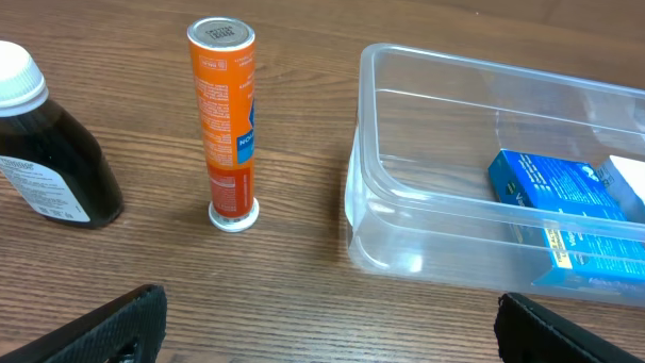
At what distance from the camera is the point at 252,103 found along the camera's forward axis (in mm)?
170

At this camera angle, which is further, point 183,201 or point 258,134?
point 258,134

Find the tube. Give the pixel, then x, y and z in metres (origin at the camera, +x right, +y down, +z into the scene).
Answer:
(228, 118), at (-0.044, -0.030, 0.165)

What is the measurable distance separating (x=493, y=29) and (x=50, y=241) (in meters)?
0.59

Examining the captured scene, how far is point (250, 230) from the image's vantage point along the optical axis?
0.24m

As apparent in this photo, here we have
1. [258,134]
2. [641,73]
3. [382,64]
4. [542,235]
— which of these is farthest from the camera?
[641,73]

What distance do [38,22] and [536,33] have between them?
654 millimetres

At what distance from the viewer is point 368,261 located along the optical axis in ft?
0.71

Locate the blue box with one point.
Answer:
[568, 208]

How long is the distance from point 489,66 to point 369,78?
10.0cm

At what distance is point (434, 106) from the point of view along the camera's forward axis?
0.26m

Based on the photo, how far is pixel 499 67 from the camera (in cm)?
23.2

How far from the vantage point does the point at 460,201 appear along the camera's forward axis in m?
0.15

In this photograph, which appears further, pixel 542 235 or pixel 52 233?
pixel 52 233

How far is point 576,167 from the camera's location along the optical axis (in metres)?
0.28

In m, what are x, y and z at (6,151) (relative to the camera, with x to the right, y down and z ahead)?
(-0.153, -0.014, 0.170)

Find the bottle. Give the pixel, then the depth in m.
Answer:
(47, 150), 0.173 m

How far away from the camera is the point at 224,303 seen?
0.680 ft

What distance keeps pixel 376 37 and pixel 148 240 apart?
14.20 inches

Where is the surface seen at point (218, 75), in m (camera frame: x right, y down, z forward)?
(-0.043, -0.044, 0.145)
